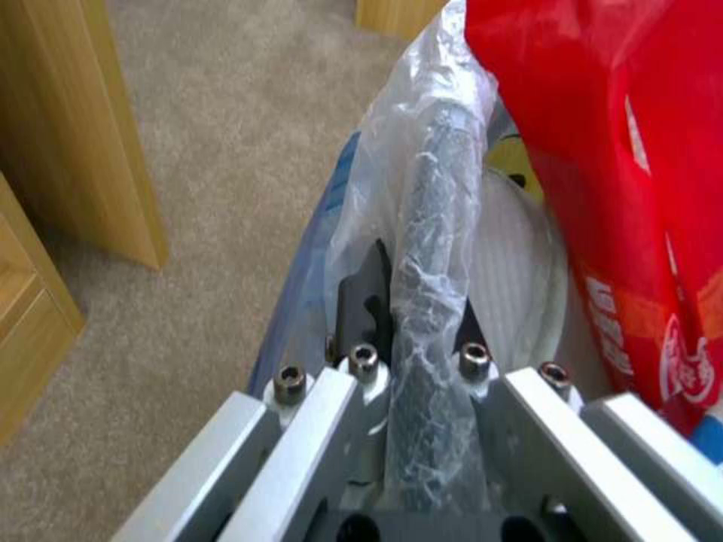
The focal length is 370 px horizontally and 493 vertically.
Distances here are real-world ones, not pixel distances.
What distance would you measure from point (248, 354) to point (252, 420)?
1.347 ft

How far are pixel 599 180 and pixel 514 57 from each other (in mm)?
38

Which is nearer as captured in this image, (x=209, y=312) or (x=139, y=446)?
(x=139, y=446)

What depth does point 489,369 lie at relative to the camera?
0.303ft

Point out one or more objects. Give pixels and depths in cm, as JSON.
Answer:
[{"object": "red wrapper", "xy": [633, 196], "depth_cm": 10.9}]

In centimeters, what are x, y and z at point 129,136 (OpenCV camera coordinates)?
(-24.5, -10.8, 39.0)

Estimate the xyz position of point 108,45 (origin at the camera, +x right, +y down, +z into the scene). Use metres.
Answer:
(-0.230, -0.156, 0.335)

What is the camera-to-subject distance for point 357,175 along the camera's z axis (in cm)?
12.6

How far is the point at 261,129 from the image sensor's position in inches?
26.46

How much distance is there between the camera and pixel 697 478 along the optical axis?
6.2 cm

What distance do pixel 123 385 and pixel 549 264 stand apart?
0.458m

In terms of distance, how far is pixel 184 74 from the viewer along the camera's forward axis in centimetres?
70.8

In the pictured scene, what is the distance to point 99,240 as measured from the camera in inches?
19.37

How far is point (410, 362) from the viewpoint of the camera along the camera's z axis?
0.092 meters

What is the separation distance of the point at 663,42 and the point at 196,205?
57.4 centimetres

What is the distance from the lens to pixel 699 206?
4.24 inches

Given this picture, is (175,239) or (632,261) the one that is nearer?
(632,261)

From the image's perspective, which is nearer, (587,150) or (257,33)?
(587,150)
